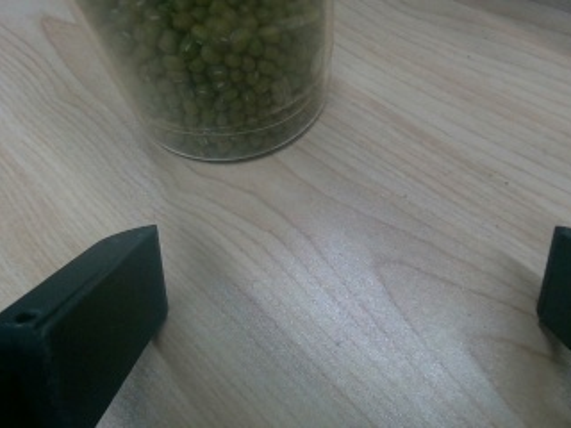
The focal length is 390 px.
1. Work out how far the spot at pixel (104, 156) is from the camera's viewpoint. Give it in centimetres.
Somewhere near 9.3cm.
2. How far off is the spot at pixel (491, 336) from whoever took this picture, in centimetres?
It's 6.6cm away.
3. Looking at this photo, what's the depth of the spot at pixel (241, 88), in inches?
2.8in.
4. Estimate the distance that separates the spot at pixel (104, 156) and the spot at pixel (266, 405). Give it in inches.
Around 2.6in, point to point.
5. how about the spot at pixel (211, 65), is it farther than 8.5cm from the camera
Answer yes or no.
no
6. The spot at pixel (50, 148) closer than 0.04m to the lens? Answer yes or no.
no
